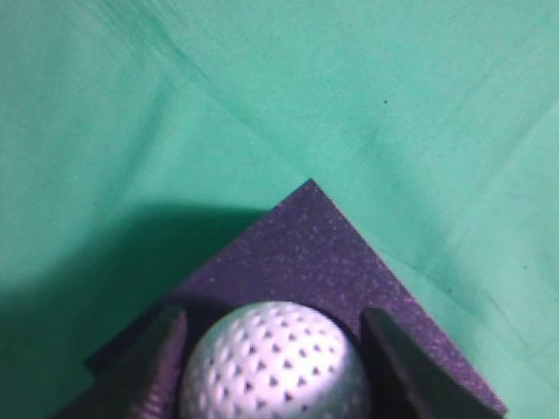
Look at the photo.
**Depth to point (259, 416), please. Roughly is fine.**
around 10 centimeters

**I need to know: is the ball located at (275, 384) over 5 centimeters from the camera? Yes or no?**
yes

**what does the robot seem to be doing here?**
It seems to be picking up or placing a round object at a dark square on the cloth.

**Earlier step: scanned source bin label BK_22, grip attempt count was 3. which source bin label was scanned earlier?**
The scanned source bin label was BK_22.

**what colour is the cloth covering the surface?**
The cloth is green, leaning towards teal.

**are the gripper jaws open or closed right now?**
They look closed on the round dimpled object between them.

**Which one's nearer, point (186, 85) or point (193, 380)?**
point (193, 380)

